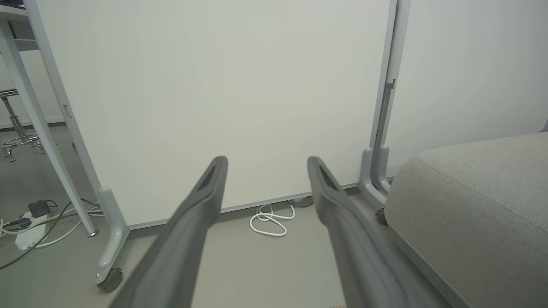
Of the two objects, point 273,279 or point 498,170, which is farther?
point 273,279

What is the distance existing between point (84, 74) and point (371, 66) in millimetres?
862

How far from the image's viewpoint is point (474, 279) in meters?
0.387

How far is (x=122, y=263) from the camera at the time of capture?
677mm

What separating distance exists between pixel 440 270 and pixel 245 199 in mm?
606

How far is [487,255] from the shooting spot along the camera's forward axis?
36.4 cm

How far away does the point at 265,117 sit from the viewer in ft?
2.287

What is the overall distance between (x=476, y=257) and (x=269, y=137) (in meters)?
0.589

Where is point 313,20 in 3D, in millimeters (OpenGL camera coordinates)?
(118, 379, -614)

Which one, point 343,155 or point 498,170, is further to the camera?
point 343,155

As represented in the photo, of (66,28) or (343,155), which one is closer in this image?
(66,28)

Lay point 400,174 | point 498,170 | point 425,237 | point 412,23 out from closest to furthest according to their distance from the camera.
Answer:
1. point 498,170
2. point 425,237
3. point 400,174
4. point 412,23

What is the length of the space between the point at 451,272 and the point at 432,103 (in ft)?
2.154

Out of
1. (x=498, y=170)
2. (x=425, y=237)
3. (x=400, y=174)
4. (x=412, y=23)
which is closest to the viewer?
(x=498, y=170)

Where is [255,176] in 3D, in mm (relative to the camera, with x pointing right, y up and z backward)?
(-67, -106, -776)

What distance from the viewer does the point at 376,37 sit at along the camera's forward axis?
0.677m

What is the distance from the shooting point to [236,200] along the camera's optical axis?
31.38 inches

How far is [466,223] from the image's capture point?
404 mm

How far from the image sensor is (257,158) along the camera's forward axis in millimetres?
748

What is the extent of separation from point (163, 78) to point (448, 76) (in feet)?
3.358

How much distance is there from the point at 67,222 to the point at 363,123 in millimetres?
1316

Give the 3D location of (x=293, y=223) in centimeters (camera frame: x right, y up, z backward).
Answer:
(7.7, -29.6, -82.1)

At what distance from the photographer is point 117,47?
52.7 cm
